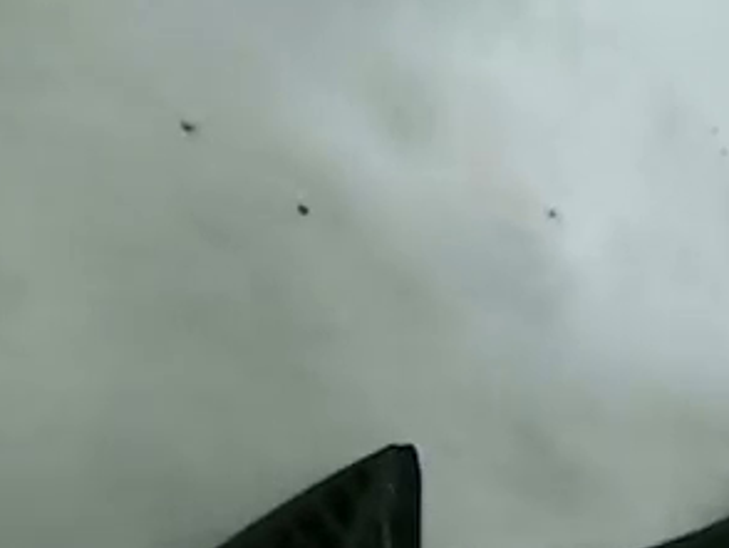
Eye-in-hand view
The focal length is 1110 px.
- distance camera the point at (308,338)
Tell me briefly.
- Close to 0.129 meters.
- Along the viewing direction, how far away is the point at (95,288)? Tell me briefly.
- 0.134 meters, roughly.
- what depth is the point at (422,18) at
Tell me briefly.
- Roughly 0.120 meters.
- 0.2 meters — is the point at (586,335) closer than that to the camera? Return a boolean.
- True
